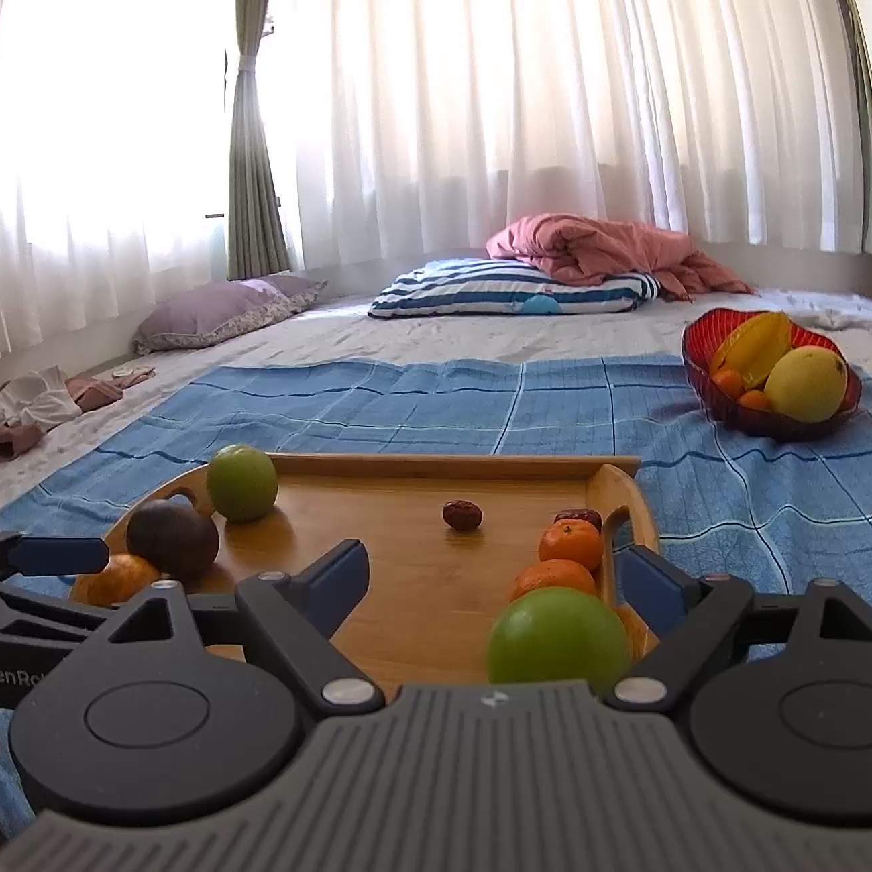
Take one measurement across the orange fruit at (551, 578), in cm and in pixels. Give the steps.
True size ≈ 3.7 cm
Endpoints: (514, 581), (591, 576)
Size in the image = √((591 − 514)² + (581 − 576)²) = 77 px
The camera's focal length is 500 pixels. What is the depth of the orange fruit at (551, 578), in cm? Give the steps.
Distance from the camera = focal length × true size / size in the image = 500 × 3.7 / 77 = 24.0 cm
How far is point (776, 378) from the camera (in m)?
0.444
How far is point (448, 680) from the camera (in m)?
0.213
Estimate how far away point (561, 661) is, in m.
0.164
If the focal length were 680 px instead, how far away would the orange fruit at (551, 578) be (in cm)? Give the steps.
Distance from the camera = focal length × true size / size in the image = 680 × 3.7 / 77 = 32.7 cm
